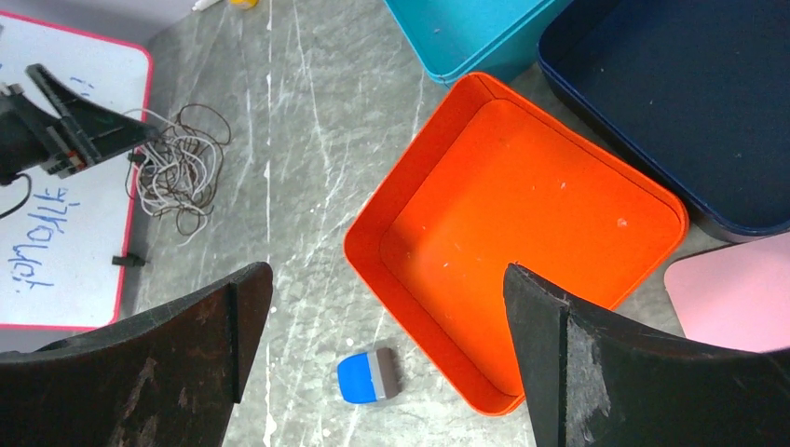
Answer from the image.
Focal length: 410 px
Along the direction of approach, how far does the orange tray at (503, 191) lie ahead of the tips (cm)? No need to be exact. It's 15 cm.
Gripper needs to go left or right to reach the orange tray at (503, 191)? Right.
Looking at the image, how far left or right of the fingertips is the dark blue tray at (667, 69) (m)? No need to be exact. It comes to 0.19 m to the right.
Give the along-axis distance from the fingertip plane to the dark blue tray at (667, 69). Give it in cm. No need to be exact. Close to 18 cm.
